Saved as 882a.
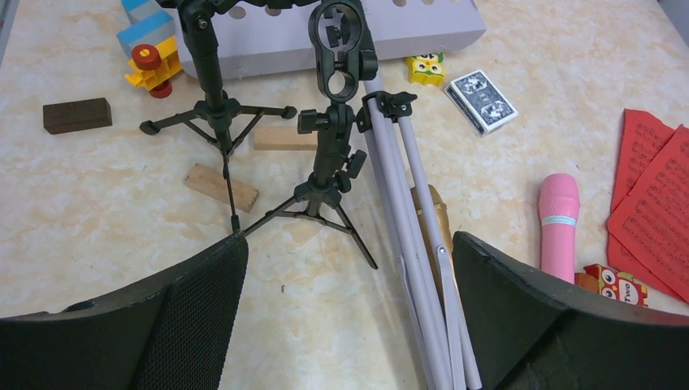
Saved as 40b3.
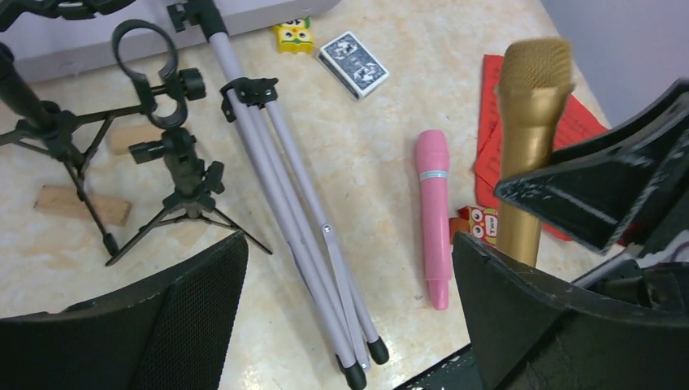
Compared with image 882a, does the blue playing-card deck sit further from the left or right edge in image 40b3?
right
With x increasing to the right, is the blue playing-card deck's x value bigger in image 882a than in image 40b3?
yes
